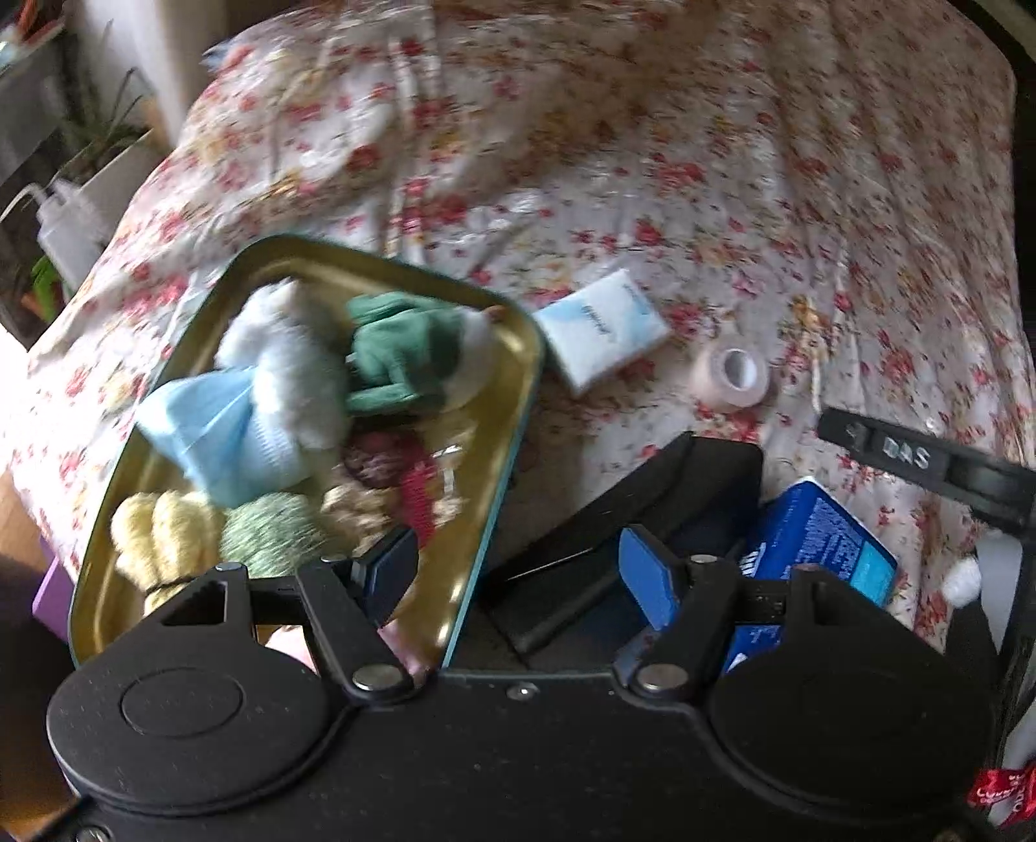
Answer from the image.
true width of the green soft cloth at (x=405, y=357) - 52 millimetres
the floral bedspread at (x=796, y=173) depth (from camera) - 390 millimetres
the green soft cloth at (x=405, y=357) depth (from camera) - 207 millimetres
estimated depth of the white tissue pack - 270 millimetres
